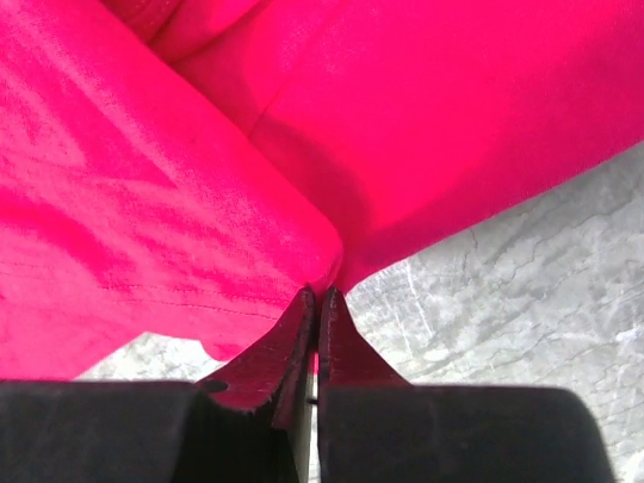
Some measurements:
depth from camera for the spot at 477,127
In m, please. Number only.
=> 0.136
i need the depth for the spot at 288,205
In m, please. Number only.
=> 0.151
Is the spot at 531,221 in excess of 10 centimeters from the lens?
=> yes
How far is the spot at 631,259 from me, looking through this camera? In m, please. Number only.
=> 0.146
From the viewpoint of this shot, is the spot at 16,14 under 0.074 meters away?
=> no
